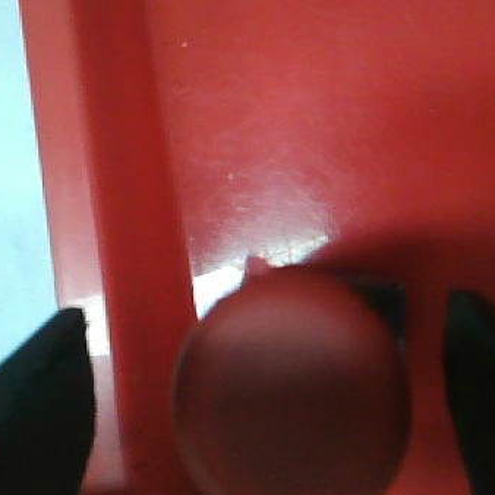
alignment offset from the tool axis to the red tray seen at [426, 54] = Right: 1.6 in / up: 1.2 in.
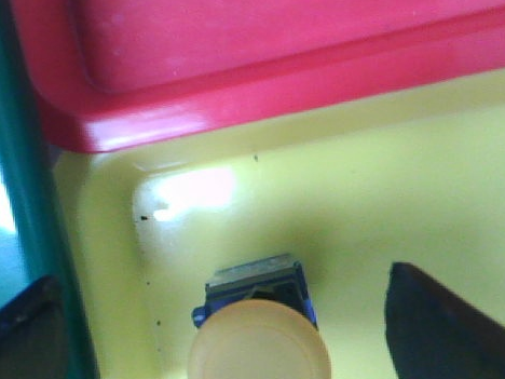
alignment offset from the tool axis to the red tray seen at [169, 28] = Left: 1.0 in / up: 1.9 in.
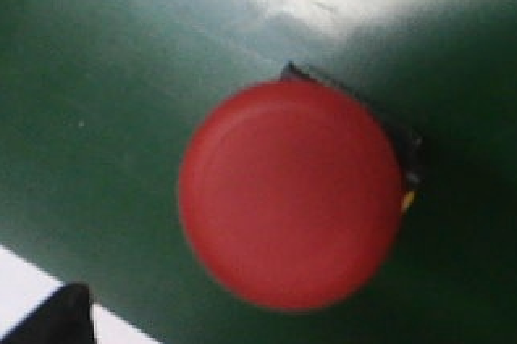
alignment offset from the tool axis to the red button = Left: 0.2 in / up: 0.7 in.
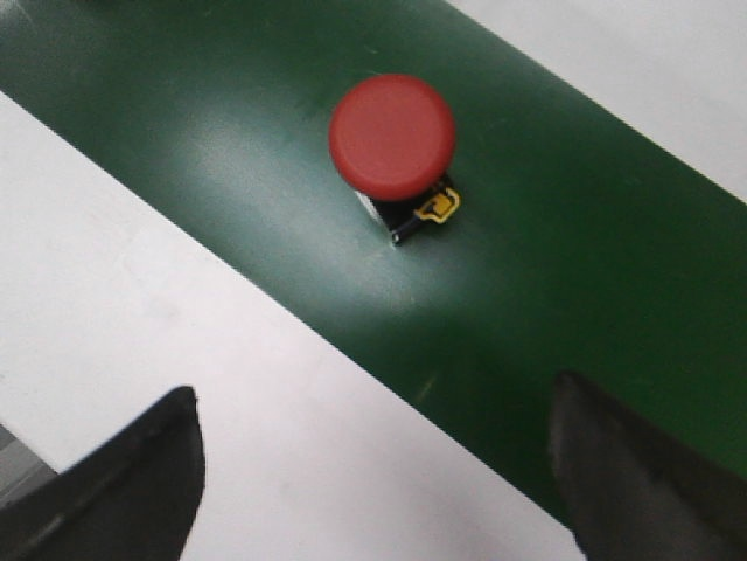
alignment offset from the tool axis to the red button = Right: 0.1 in / up: 1.9 in.
